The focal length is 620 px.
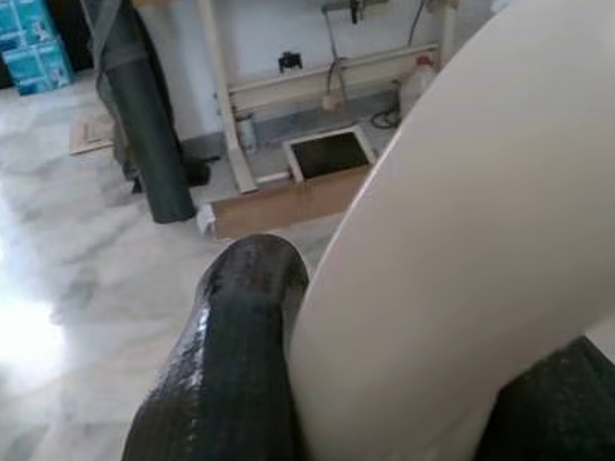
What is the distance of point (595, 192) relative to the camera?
69mm

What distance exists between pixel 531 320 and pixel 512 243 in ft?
0.04

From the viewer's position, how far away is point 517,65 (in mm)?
78

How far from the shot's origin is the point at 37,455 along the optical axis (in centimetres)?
107.0

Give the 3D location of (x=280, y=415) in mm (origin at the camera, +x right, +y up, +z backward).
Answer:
(-3, -19, -63)

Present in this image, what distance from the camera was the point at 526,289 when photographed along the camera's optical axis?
0.08 meters

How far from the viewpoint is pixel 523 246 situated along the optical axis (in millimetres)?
74

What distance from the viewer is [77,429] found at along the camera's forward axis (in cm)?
111.1

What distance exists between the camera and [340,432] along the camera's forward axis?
6.4 cm

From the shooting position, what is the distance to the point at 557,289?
7.7 centimetres

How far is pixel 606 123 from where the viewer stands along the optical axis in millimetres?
68

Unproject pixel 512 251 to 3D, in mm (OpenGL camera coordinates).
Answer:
(25, -3, -75)

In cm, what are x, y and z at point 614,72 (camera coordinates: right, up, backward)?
(3.3, 1.7, -6.9)
